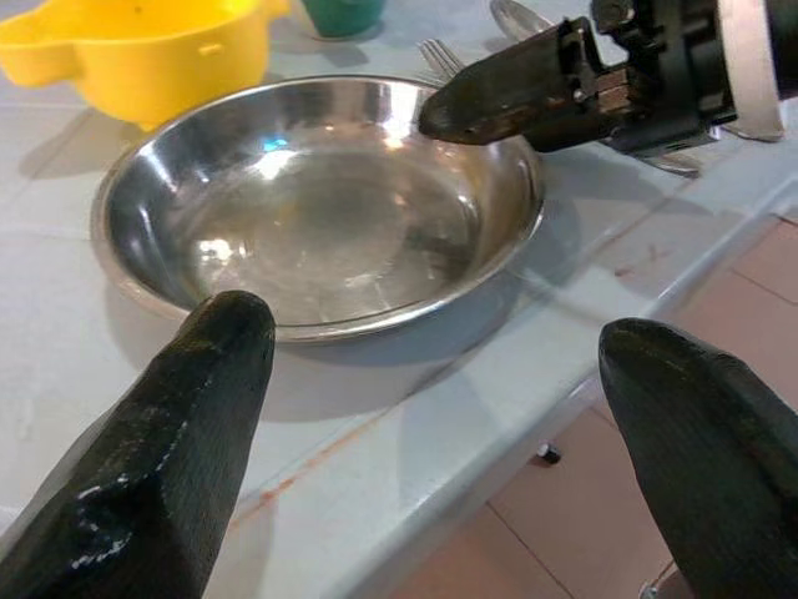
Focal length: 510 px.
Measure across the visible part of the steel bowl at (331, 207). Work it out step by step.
Actual size: about 15.7 cm
Endpoints: (92, 231), (540, 187)
Size in the image = sqrt((540 - 92)^2 + (231 - 187)^2) = 450 px
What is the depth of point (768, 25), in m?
0.132
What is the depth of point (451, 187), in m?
0.224
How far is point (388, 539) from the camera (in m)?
0.128
